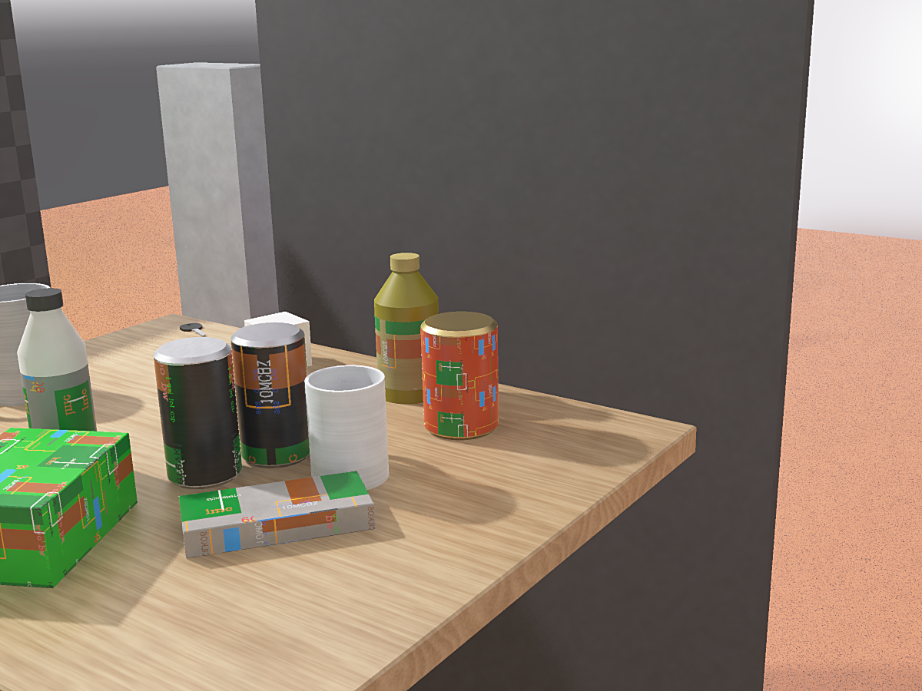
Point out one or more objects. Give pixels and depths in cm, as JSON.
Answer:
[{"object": "bottle", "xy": [402, 328], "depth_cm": 111.7}]

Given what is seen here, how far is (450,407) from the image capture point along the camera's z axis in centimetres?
103.5

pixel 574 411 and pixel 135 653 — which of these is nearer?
pixel 135 653

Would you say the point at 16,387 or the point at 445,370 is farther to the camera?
the point at 16,387

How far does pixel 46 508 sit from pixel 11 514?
0.083 ft

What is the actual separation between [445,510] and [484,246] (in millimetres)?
582

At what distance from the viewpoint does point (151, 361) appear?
4.258ft

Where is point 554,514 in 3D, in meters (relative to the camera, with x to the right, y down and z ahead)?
(0.077, 0.139, 0.895)

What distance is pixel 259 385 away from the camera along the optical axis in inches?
38.06

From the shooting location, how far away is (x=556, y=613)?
1.517 metres

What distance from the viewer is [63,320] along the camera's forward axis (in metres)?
0.954

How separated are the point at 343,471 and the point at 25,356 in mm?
293

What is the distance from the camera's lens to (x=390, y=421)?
43.20 inches

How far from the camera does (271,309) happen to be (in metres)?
3.292

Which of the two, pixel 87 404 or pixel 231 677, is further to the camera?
pixel 87 404

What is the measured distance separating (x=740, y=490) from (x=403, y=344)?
18.30 inches

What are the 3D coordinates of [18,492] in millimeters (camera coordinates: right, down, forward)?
(-327, 109, 805)

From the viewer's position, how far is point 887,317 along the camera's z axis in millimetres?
3809
